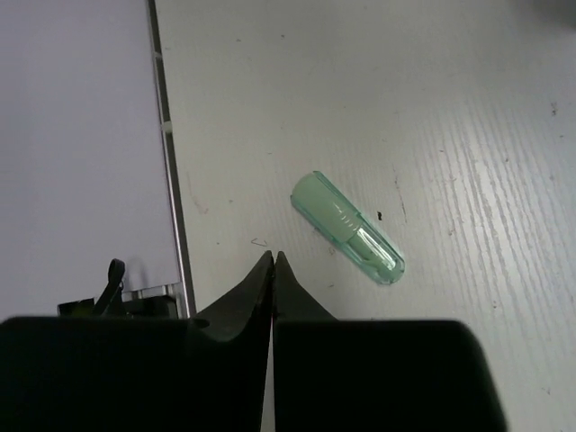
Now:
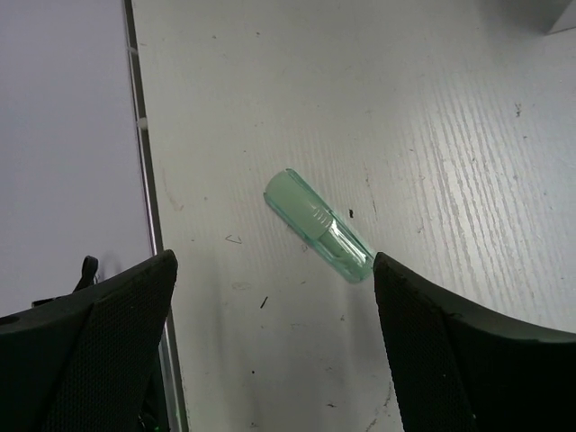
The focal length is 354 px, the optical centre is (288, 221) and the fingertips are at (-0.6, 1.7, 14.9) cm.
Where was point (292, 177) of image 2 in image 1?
[320, 180]
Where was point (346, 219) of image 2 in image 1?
[374, 221]
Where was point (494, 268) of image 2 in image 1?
[530, 271]
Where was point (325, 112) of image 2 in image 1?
[352, 113]
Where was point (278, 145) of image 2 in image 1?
[304, 147]
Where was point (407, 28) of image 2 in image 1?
[436, 27]
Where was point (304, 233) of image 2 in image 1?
[332, 236]
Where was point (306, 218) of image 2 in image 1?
[334, 221]
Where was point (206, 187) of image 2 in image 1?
[231, 190]
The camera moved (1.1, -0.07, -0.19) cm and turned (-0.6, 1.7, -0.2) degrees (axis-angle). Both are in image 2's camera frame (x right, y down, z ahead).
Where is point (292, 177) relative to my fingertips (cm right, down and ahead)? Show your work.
Same point in image 1: (320, 180)
Lens distortion: small
Without the rotation = (320, 180) rotated by (0.6, -1.7, 0.2) degrees = (310, 176)
Disparity in x = 310 - 292 = 18 px
Pixels from centre = 310 - 288 = 22 px
Depth = (focal length * move right - pixels from centre * move ahead) / disparity = (354 * 1.1 - 22 * (-0.19)) / 18 = (389.4 - (-4.18)) / 18 = 393.58 / 18 = 21.9 cm
Right of the camera = (x - centre x) * depth / focal length = (292 - 288) * 21.9 / 354 = 0.2 cm
Down from the camera = (y - centre y) * depth / focal length = (177 - 221) * 21.9 / 354 = -2.7 cm
Offset = (right, down, depth) - fingertips = (0.2, -2.7, 21.9) - (-0.6, 1.7, 14.9) = (0.8, -4.4, 7.0) cm
Would closing now pinch that exact spot? no
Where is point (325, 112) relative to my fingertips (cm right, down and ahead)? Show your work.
Same point in image 1: (352, 113)
Lens distortion: small
Without the rotation = (352, 113) rotated by (0.6, -1.7, 0.2) degrees = (342, 110)
Disparity in x = 342 - 325 = 17 px
Pixels from centre = 342 - 288 = 54 px
Depth = (focal length * move right - pixels from centre * move ahead) / disparity = (354 * 1.1 - 54 * (-0.19)) / 17 = (389.4 - (-10.26)) / 17 = 399.66 / 17 = 23.5 cm
Right of the camera = (x - centre x) * depth / focal length = (325 - 288) * 23.5 / 354 = 2.5 cm
Down from the camera = (y - centre y) * depth / focal length = (112 - 221) * 23.5 / 354 = -7.2 cm
Offset = (right, down, depth) - fingertips = (2.5, -7.2, 23.5) - (-0.6, 1.7, 14.9) = (3.1, -8.9, 8.6) cm
Would closing now pinch that exact spot? no
